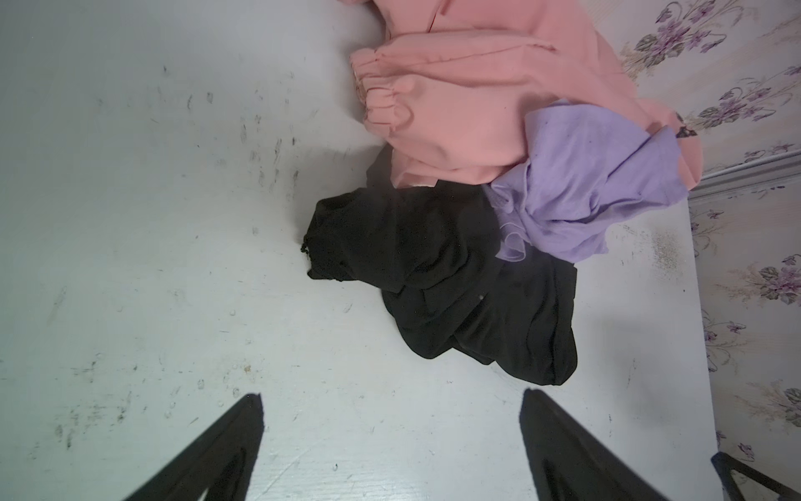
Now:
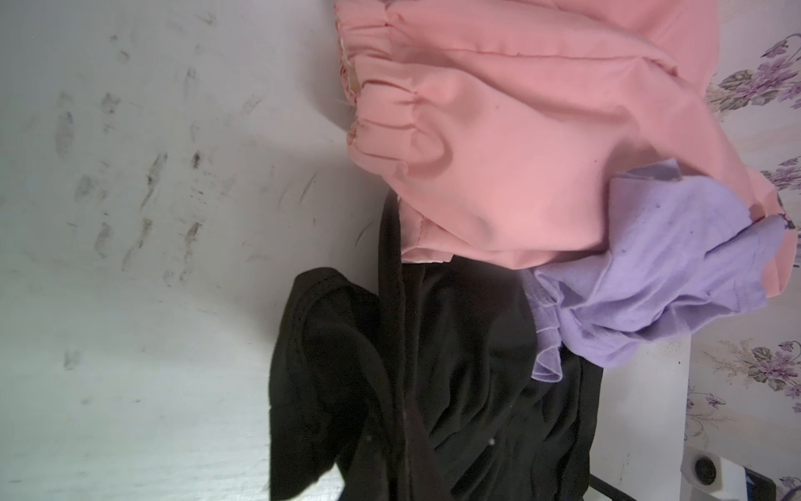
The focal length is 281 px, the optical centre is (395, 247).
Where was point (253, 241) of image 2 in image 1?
[323, 179]
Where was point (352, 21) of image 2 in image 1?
[359, 62]
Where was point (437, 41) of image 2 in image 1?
[403, 62]
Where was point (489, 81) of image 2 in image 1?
[435, 76]
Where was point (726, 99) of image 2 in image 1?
[646, 58]
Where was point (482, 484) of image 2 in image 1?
[481, 329]
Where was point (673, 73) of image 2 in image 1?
[552, 49]
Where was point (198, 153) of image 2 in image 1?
[294, 138]
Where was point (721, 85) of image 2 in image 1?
[637, 49]
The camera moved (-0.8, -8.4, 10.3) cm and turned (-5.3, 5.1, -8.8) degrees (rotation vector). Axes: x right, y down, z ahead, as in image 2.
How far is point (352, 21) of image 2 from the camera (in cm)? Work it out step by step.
Same point in image 1: (359, 62)
Lens distortion: small, but non-square pixels can throw off triangulation
Depth by eye ≈ 12.5 cm
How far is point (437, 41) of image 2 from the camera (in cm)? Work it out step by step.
Same point in image 1: (403, 62)
Lens distortion: small, but non-square pixels can throw off triangulation
Depth by eye ≈ 13.1 cm
